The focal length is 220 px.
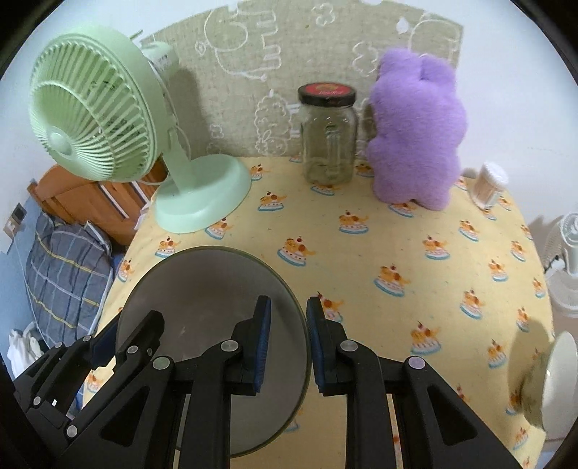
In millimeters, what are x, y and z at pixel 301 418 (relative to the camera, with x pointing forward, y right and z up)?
(160, 13, -158)

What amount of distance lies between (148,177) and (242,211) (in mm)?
282

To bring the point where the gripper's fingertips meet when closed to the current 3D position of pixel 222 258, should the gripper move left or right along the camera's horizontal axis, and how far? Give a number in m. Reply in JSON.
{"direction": "left", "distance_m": 0.041}

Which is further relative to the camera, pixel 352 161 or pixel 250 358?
pixel 352 161

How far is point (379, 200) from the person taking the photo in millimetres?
290

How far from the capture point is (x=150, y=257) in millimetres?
276

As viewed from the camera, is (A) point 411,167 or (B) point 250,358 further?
(A) point 411,167

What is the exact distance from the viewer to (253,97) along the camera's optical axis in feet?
0.942

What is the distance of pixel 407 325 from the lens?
19.6cm

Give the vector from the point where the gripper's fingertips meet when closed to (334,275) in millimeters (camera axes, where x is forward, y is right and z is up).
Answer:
(108, 50, 6)

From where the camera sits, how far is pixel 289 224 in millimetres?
281

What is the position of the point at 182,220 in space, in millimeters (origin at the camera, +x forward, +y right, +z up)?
(293, -151, 39)

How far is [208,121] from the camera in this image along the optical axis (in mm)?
329

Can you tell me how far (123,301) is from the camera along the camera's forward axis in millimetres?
239

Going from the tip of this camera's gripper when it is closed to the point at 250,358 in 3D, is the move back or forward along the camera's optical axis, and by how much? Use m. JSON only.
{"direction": "back", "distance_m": 0.057}

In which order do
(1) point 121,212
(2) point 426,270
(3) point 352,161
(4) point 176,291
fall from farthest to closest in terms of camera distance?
(1) point 121,212, (3) point 352,161, (2) point 426,270, (4) point 176,291

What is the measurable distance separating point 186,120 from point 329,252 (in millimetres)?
338

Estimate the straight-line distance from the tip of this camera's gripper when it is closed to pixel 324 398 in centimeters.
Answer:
11.6

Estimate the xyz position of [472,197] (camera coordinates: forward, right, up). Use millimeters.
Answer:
(275, 316, 86)

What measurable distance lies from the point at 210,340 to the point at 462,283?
0.280 meters

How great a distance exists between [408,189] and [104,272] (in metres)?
0.884

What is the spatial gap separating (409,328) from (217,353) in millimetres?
199

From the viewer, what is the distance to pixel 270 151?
1.229 feet

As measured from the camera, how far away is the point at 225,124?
13.15 inches

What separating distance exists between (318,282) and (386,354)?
106 millimetres

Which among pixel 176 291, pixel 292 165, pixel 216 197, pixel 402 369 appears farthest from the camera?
pixel 292 165

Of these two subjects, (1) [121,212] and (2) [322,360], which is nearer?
(2) [322,360]
